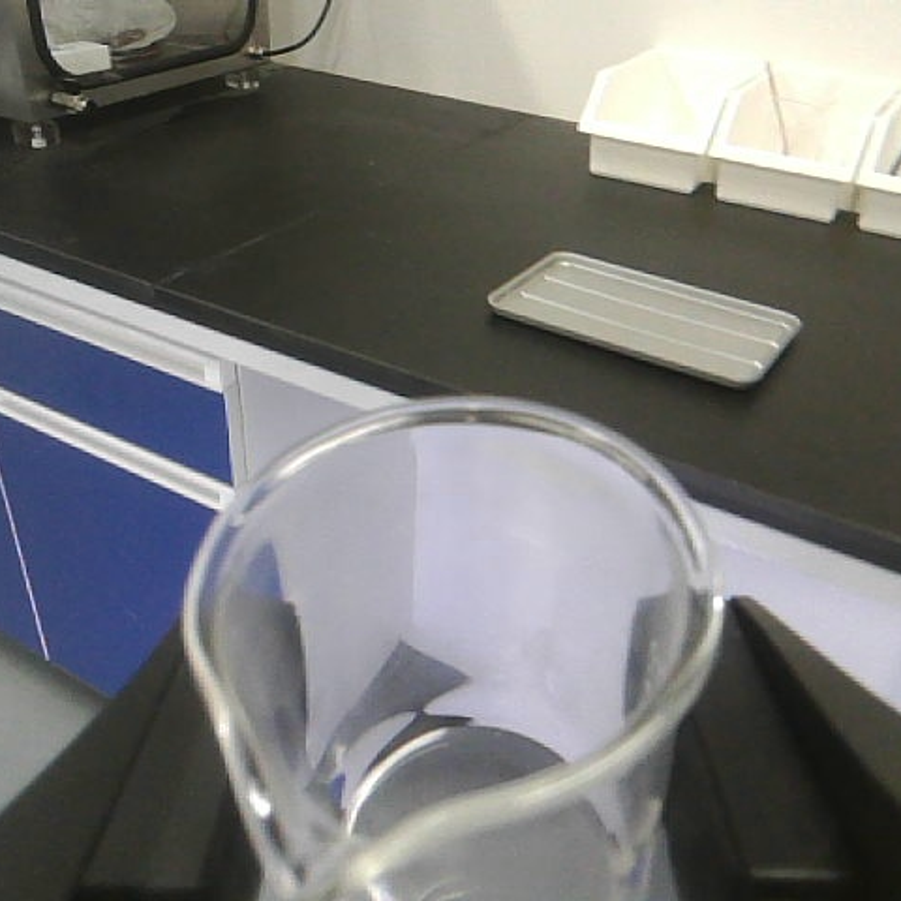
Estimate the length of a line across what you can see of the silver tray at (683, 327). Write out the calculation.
Actual size ≈ 23.9 cm
Endpoints: (510, 280), (778, 354)
Size in the image = √((778 - 510)² + (354 - 280)²) = 278 px
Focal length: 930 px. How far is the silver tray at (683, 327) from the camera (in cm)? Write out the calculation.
Depth = focal length · actual size / size in the image = 930 · 23.9 / 278 = 80.0 cm
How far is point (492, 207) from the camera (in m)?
1.02
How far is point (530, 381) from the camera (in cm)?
70.5
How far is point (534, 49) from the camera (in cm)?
134.8
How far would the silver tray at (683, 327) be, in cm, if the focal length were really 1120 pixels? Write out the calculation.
Depth = focal length · actual size / size in the image = 1120 · 23.9 / 278 = 96.3 cm
